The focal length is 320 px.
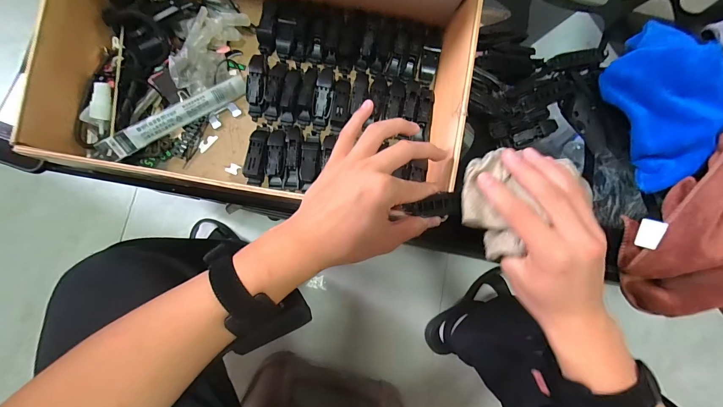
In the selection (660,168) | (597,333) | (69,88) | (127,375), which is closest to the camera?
(127,375)

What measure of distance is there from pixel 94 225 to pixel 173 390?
2.480 feet

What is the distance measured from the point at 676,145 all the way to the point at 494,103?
0.697 ft

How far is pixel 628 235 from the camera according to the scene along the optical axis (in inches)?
15.47

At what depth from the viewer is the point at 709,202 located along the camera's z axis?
1.129 ft

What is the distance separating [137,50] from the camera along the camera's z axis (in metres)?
0.375

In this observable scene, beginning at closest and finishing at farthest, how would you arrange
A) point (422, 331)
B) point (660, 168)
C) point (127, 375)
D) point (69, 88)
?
1. point (127, 375)
2. point (69, 88)
3. point (660, 168)
4. point (422, 331)

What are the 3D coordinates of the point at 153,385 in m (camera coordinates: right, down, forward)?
(-0.142, 0.124, 0.219)

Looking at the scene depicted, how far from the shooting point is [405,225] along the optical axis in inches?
11.07

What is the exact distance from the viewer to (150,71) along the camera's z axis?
0.382 meters

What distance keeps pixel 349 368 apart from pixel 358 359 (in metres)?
0.029

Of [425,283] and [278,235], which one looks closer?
[278,235]

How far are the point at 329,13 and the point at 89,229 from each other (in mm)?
777

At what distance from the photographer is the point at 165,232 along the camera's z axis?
83.3 centimetres

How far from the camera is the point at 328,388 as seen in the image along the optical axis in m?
0.716

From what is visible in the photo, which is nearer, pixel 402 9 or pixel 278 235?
pixel 278 235

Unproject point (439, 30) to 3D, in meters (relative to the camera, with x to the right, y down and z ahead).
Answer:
(0.106, -0.236, 0.436)

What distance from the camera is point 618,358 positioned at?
25.3cm

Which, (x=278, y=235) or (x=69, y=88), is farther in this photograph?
(x=69, y=88)

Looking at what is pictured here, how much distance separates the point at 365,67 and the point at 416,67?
0.068 m

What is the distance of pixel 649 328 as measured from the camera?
2.817ft

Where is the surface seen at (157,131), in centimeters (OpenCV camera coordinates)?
(-23.9, -8.4, 37.5)

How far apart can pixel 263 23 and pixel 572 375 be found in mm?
503
